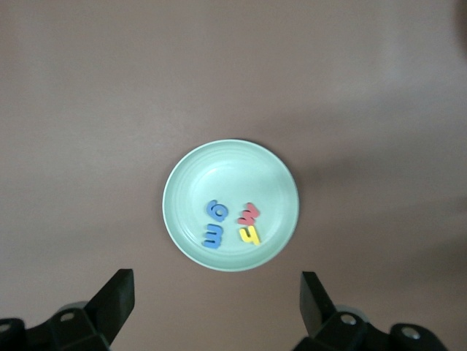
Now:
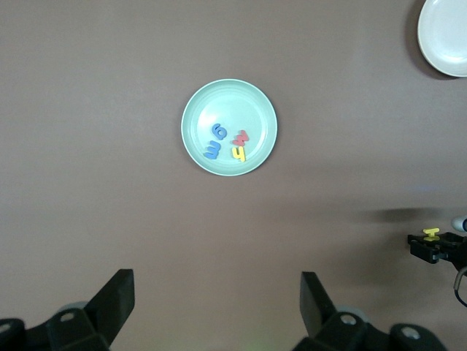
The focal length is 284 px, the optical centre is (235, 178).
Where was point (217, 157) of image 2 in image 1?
[220, 244]
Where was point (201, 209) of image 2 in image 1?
[209, 311]
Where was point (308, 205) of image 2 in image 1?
[353, 287]
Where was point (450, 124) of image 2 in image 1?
out of view
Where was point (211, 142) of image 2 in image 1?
[209, 227]
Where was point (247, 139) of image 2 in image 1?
[258, 214]
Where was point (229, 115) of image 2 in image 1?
[228, 186]
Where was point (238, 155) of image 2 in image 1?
[249, 237]
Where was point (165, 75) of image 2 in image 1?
[131, 145]
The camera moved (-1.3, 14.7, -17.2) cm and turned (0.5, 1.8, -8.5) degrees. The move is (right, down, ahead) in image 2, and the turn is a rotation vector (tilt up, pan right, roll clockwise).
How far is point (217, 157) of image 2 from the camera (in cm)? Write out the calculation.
In image 1: (220, 244)
Lens distortion: small
Without the rotation = (220, 244) rotated by (-0.5, -1.8, 8.5) degrees = (201, 243)
Disparity in y = 243 - 157 = 86 px
Pixels from centre = 243 - 178 = 65 px
Depth = (focal length * move down - pixels from centre * move ahead) / disparity = (284 * 14.7 - 65 * (-17.2)) / 86 = (4174.8 - (-1118)) / 86 = 5292.8 / 86 = 61.5 cm
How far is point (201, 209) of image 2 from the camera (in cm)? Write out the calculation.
In image 1: (209, 311)
Lens distortion: small
Without the rotation = (209, 311) rotated by (-0.5, -1.8, 8.5) degrees = (180, 309)
Disparity in y = 309 - 209 = 100 px
Pixels from centre = 309 - 178 = 131 px
Depth = (focal length * move down - pixels from centre * move ahead) / disparity = (284 * 14.7 - 131 * (-17.2)) / 100 = (4174.8 - (-2253.2)) / 100 = 6428 / 100 = 64.3 cm
